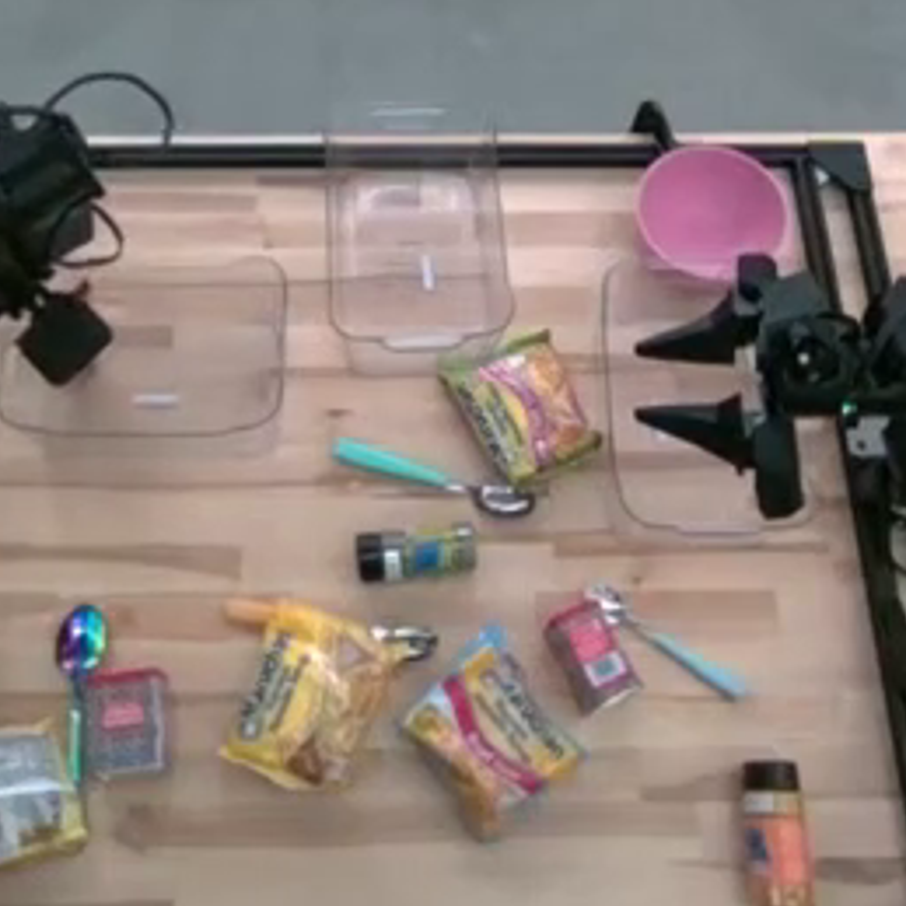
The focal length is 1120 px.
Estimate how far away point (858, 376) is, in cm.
70.5
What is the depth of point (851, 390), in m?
0.71
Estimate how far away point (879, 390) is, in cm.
71.0
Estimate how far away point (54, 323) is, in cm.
83.8
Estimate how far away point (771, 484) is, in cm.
68.7
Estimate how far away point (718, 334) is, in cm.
77.9
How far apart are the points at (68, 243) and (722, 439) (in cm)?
49.8
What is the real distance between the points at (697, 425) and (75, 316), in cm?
45.6
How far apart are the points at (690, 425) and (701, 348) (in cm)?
7.4
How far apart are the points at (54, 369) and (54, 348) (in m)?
0.02
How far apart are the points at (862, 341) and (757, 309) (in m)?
0.07
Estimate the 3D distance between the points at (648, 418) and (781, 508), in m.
0.10
